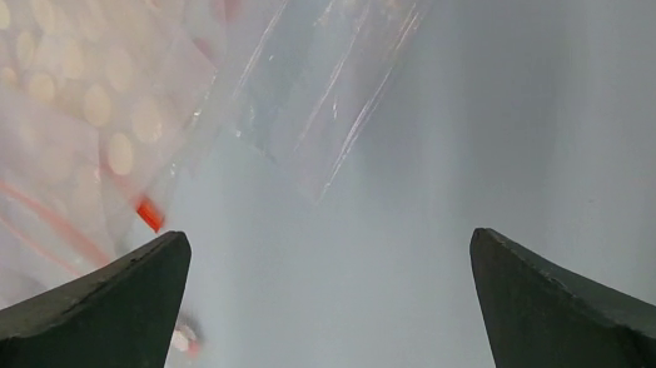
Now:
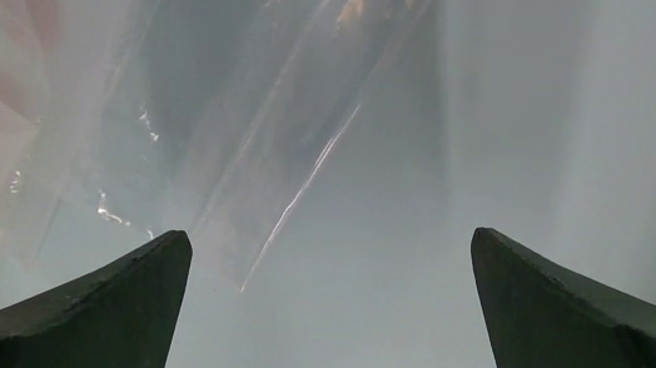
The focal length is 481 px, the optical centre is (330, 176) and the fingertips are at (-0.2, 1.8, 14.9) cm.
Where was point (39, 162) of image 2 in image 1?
[212, 97]
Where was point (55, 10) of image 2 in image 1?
out of view
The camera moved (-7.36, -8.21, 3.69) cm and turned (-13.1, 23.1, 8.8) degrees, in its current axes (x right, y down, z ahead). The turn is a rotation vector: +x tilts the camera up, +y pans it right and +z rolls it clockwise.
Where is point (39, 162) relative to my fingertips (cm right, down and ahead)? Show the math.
Same point in image 1: (212, 97)
Lens distortion: small
Corrected for the turn = (212, 97) rotated by (13.1, -23.1, -8.8) degrees = (-76, -13)
Shift in y = -13 - 162 = -175 px
Pixels from centre = -13 - 176 = -189 px
Depth = (focal length * move down - pixels from centre * move ahead) / shift = (481 * (-8.21) - (-189) * 3.69) / (-175) = (-3949.01 - (-697.41)) / (-175) = -3251.6 / (-175) = 18.6 cm
Right of the camera = (x - centre x) * depth / focal length = (39 - 330) * 18.6 / 481 = -11.3 cm
Down from the camera = (y - centre y) * depth / focal length = (162 - 176) * 18.6 / 481 = -0.5 cm
From the fingertips = (right, down, depth) - fingertips = (-11.3, -0.5, 18.6) - (-0.2, 1.8, 14.9) = (-11.1, -2.3, 3.7) cm
Between the fingers? no
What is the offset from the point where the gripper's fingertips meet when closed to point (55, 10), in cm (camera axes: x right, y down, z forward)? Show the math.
Same point in image 1: out of view, so can't triangulate
Depth by eye ~ 15.9 cm
Right of the camera = (x - centre x) * depth / focal length = (55 - 330) * 15.9 / 481 = -9.1 cm
Down from the camera = (y - centre y) * depth / focal length = (10 - 176) * 15.9 / 481 = -5.5 cm
From the fingertips = (right, down, depth) - fingertips = (-9.1, -5.5, 15.9) - (-0.2, 1.8, 14.9) = (-8.9, -7.3, 1.0) cm
Between the fingers? no
